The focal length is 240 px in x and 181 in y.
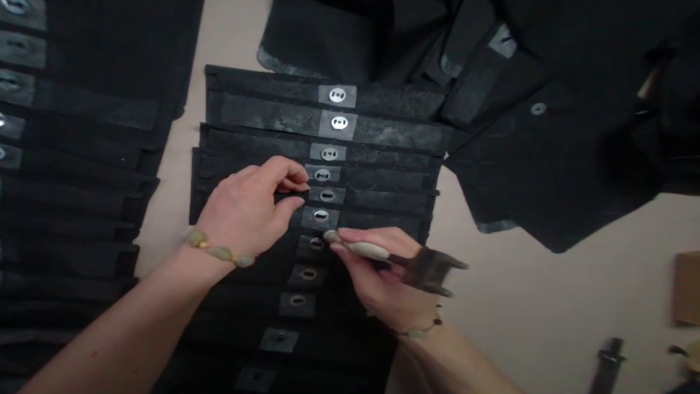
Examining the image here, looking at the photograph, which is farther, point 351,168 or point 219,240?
point 351,168

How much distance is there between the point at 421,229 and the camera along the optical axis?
0.316 m

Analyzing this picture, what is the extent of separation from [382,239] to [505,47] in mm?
328

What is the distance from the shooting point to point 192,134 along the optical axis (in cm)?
21.5

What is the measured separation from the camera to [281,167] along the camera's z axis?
0.193 meters

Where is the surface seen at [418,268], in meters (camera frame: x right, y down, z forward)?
(0.039, 0.056, 0.153)

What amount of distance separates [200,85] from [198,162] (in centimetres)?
9.9

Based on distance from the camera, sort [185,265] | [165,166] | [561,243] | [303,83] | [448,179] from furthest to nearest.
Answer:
[561,243]
[448,179]
[303,83]
[165,166]
[185,265]

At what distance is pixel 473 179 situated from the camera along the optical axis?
336mm

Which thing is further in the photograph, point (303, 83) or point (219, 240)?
point (303, 83)

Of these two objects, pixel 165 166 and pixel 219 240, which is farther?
pixel 165 166

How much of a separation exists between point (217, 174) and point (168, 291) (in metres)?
0.143

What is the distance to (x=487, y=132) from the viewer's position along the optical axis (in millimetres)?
338

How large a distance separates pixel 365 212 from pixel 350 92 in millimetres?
170

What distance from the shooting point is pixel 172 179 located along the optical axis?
208 millimetres

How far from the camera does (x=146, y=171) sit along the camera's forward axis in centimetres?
19.6

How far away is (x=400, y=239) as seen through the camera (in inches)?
8.41

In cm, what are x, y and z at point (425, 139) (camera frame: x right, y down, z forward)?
(8.0, -8.5, 31.0)

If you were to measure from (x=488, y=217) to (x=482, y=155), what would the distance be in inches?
3.98

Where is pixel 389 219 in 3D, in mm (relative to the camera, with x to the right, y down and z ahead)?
(42, 35, 296)

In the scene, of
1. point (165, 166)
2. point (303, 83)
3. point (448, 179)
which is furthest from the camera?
point (448, 179)

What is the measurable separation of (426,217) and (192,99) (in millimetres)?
306

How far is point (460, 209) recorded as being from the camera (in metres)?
0.335
